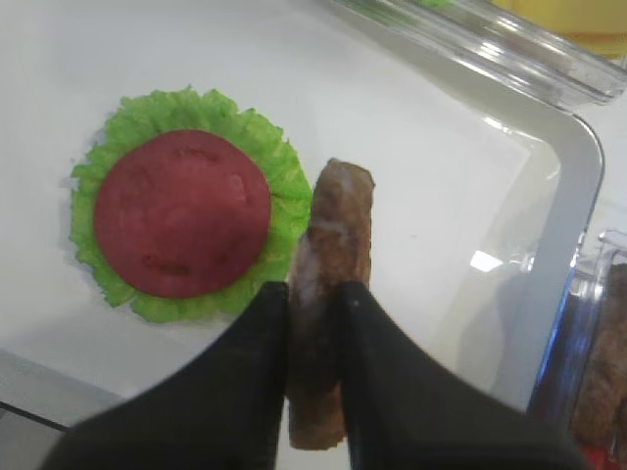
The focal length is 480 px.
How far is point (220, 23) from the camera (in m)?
0.27
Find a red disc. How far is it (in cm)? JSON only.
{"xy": [181, 211], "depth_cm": 23.2}
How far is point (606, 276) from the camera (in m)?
0.24
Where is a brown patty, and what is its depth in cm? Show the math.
Position in the image: (328, 284)
Endpoints: (302, 448), (348, 163)
Size in the image = √((348 - 302)² + (448 - 163)²) = 289 px
True size ≈ 7.6 cm
Distance from the camera = focal length · true size / size in the image = 480 · 7.6 / 289 = 12.6 cm
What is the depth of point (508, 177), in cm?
29.2
